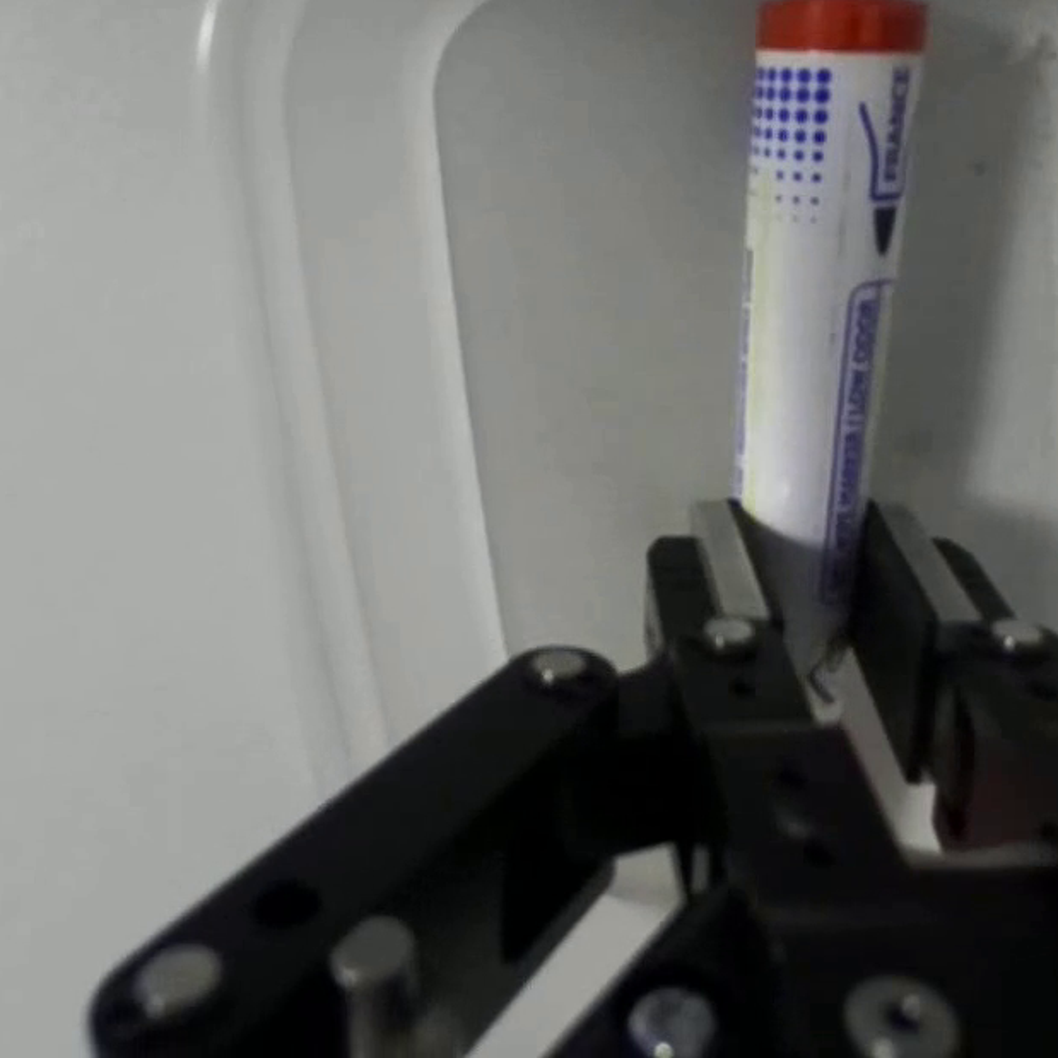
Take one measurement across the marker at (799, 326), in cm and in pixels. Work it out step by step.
Real span ≈ 1.8 cm
Opposite edges: (741, 322), (887, 334)
Apparent span = √((887 − 741)² + (334 − 322)²) = 146 px
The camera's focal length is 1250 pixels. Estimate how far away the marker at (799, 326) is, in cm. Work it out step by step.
Distance = focal length × real span ÷ apparent span = 1250 × 1.8 ÷ 146 = 15.4 cm
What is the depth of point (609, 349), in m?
0.18
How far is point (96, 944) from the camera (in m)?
0.21
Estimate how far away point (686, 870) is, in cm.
12.7
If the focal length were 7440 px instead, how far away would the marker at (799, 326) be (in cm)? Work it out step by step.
Distance = focal length × real span ÷ apparent span = 7440 × 1.8 ÷ 146 = 91.7 cm
